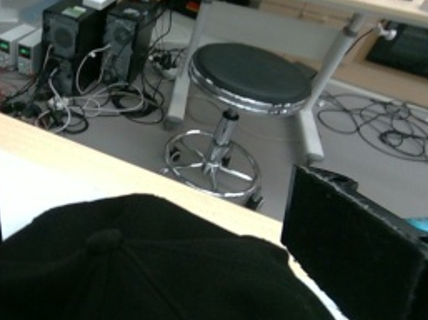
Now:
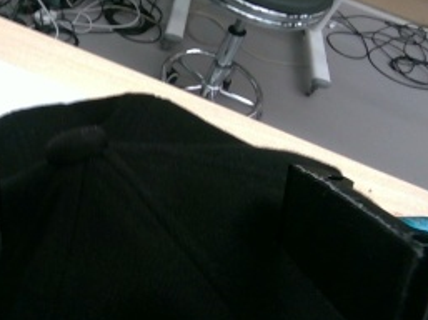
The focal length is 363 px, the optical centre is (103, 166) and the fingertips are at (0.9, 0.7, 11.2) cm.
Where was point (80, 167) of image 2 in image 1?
[107, 255]
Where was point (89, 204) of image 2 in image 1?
[110, 278]
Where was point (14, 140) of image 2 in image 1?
[56, 232]
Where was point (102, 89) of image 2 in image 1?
[114, 182]
